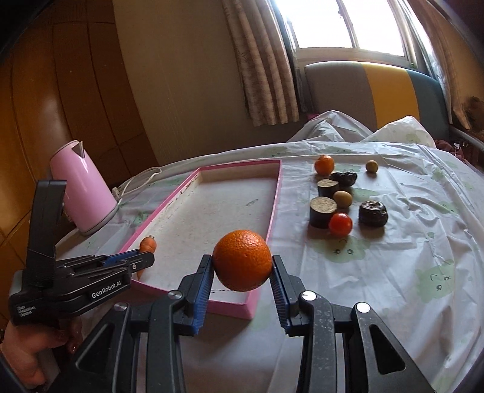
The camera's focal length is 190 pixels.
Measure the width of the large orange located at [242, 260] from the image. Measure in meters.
Roughly 0.034 meters
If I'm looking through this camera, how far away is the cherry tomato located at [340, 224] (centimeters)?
Roughly 18.5 centimeters
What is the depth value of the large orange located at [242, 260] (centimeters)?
Roughly 9.9 centimeters
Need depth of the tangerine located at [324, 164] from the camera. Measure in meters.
Roughly 0.308 meters
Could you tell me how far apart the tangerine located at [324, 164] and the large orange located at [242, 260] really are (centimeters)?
Roughly 28.2 centimeters
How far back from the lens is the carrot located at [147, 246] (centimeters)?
Roughly 20.1 centimeters
